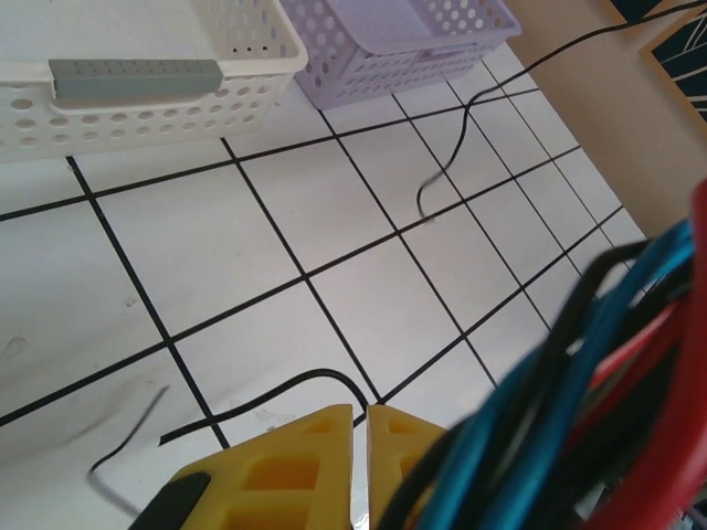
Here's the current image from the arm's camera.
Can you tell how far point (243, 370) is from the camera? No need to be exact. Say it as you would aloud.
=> Two hundred fifty-nine millimetres.
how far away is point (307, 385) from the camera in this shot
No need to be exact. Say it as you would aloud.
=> Two hundred seventy-four millimetres.
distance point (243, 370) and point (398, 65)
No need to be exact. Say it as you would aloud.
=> Two hundred eighty-three millimetres.
